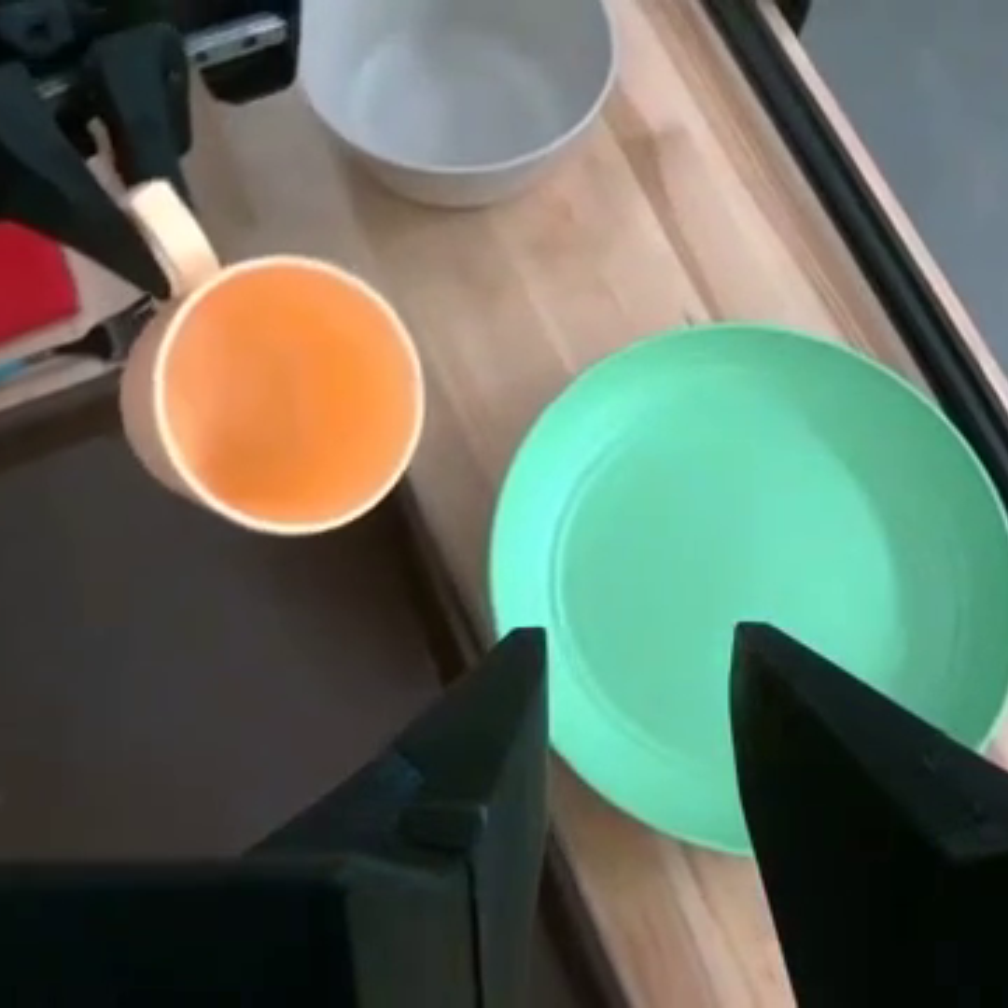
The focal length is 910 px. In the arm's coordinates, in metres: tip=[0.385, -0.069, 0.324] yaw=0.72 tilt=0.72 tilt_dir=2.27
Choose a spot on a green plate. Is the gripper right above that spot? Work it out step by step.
Green plate: at (746, 485)
Spot straight below the gripper: (558, 798)
Error right in the picture ≈ 0.096 m
Error up in the picture ≈ 0.154 m
Picture right, in the arm's axes = (cos(yaw), sin(yaw)) = (cos(0.72), sin(0.72)) = (0.752, 0.659)
Picture up, in the arm's axes = (-sin(yaw), cos(yaw)) = (-0.659, 0.752)
Move = error right * picture right + error up * picture up = 0.096 * (0.752, 0.659) + 0.154 * (-0.659, 0.752) = (-0.029, 0.179) m
Goal = tip + move = (0.385, -0.069) + (-0.029, 0.179) = (0.356, 0.110) m
Distance to move = sqrt((-0.029)^2 + 0.179^2) = 0.181 m
Lined up (within 0.02 m)? 0.181 >= 0.02, so no
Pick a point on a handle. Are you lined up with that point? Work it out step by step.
Handle: at (161, 214)
Spot straight below the gripper: (558, 798)
Error right in the picture ≈ -0.128 m
Error up in the picture ≈ 0.160 m
Picture right, in the arm's axes = (cos(yaw), sin(yaw)) = (cos(0.72), sin(0.72)) = (0.752, 0.659)
Picture up, in the arm's axes = (-sin(yaw), cos(yaw)) = (-0.659, 0.752)
Move = error right * picture right + error up * picture up = -0.128 * (0.752, 0.659) + 0.160 * (-0.659, 0.752) = (-0.202, 0.036) m
Goal = tip + move = (0.385, -0.069) + (-0.202, 0.036) = (0.183, -0.033) m
Distance to move = sqrt((-0.202)^2 + 0.036^2) = 0.205 m
Lined up (within 0.02 m)? 0.205 >= 0.02, so no
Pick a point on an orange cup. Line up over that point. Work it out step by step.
Orange cup: at (273, 387)
Spot straight below the gripper: (558, 798)
Error right in the picture ≈ -0.101 m
Error up in the picture ≈ 0.124 m
Picture right, in the arm's axes = (cos(yaw), sin(yaw)) = (cos(0.72), sin(0.72)) = (0.752, 0.659)
Picture up, in the arm's axes = (-sin(yaw), cos(yaw)) = (-0.659, 0.752)
Move = error right * picture right + error up * picture up = -0.101 * (0.752, 0.659) + 0.124 * (-0.659, 0.752) = (-0.158, 0.027) m
Goal = tip + move = (0.385, -0.069) + (-0.158, 0.027) = (0.227, -0.042) m
Distance to move = sqrt((-0.158)^2 + 0.027^2) = 0.160 m
Lined up before the move (within 0.02 m)? 0.160 >= 0.02, so no
